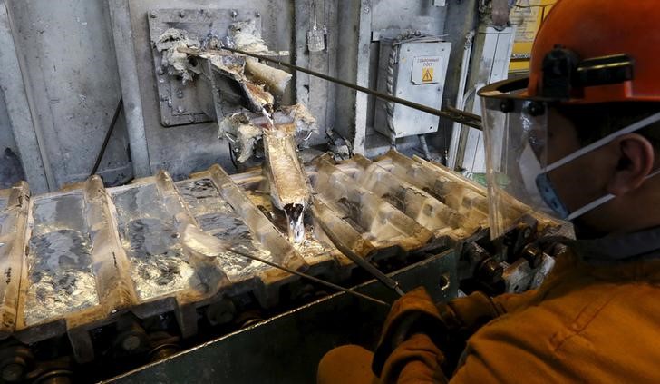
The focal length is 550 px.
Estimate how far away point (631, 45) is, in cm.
71.3
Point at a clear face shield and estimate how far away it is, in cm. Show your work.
Position in the image: (514, 160)
Edges: (505, 232), (516, 100)
Size in the image = √((516 - 505)² + (232 - 100)²) = 132 px
Real size ≈ 22.5 cm
Distance = focal length × real size / size in the image = 550 × 22.5 / 132 = 93.8 cm
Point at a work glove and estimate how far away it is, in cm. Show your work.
Position in the image: (408, 327)
Edges: (373, 372), (431, 300)
Size in the image = √((431 - 373)² + (372 - 300)²) = 92 px
Real size ≈ 17.7 cm
Distance = focal length × real size / size in the image = 550 × 17.7 / 92 = 105.8 cm
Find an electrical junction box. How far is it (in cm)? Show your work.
Position in the image: (411, 84)
Edges: (398, 137), (422, 37)
Size in the image = √((422 - 398)² + (137 - 37)²) = 103 px
Real size ≈ 43.4 cm
Distance = focal length × real size / size in the image = 550 × 43.4 / 103 = 231.7 cm
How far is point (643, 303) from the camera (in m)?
0.71
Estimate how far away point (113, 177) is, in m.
1.97
